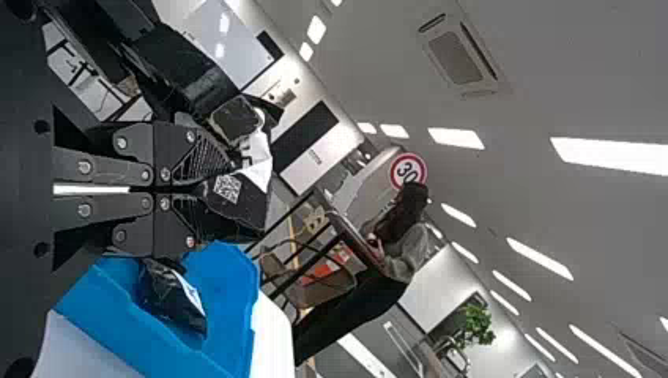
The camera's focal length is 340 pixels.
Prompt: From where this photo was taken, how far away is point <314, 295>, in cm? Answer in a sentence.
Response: The camera sees point <314, 295> at a depth of 209.4 cm.

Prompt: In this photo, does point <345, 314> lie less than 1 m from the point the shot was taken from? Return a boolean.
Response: False

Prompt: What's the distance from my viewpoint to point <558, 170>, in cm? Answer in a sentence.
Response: The camera is separated from point <558, 170> by 306.8 cm.

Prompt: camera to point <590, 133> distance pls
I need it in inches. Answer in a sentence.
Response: The z-distance from the camera to point <590, 133> is 96.9 in.

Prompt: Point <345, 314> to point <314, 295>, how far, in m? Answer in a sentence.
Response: Between point <345, 314> and point <314, 295>, the distance is 0.239 m.

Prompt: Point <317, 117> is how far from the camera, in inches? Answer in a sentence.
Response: Seen from the camera, point <317, 117> lies at a depth of 268.4 in.

